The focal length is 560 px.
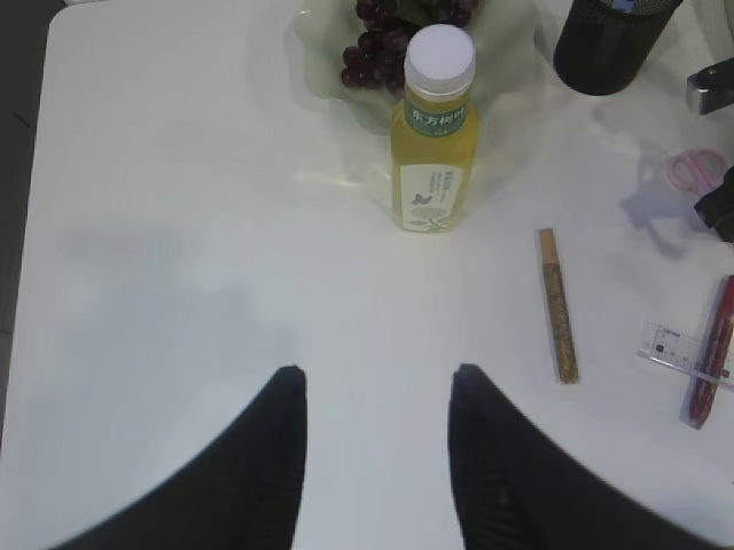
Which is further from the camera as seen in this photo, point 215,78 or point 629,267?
point 215,78

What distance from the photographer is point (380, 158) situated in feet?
1.723

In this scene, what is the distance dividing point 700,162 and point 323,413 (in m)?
0.393

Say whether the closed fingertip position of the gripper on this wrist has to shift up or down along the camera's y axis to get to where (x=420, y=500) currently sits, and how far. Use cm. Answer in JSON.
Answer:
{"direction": "down", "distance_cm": 15.1}

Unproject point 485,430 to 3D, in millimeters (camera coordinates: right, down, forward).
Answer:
(19, 28, 90)

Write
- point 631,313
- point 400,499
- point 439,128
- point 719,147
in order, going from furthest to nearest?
point 719,147 → point 631,313 → point 400,499 → point 439,128

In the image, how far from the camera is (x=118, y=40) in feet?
1.938

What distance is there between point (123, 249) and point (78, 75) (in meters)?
0.205

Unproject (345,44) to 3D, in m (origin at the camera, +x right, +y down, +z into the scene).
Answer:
(-0.021, -0.205, 0.547)

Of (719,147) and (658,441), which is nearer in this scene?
(658,441)

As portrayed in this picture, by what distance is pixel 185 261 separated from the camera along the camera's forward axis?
0.501 m

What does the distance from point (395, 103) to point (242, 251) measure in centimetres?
19.9

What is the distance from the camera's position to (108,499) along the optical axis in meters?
0.438

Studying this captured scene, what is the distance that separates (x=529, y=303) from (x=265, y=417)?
40.6 centimetres

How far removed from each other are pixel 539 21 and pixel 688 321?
1.048 feet

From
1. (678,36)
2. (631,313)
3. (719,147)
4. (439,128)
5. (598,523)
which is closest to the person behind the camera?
(598,523)

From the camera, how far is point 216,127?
0.548m

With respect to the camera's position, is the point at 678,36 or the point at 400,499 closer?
the point at 400,499

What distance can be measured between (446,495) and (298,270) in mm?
215

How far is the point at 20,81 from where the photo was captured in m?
0.974

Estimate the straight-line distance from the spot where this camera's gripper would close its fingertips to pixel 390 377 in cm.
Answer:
34.2

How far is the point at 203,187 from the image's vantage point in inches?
20.70

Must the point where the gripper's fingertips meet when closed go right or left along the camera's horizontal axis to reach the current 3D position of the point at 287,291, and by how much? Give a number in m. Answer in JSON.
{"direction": "left", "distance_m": 0.071}

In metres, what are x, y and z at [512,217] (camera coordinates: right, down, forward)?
(0.127, -0.034, 0.497)

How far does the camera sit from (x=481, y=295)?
475 millimetres

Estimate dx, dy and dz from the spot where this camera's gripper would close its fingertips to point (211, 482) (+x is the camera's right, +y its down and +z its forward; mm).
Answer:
(-23, -1, -45)

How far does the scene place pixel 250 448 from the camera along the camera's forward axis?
0.278ft
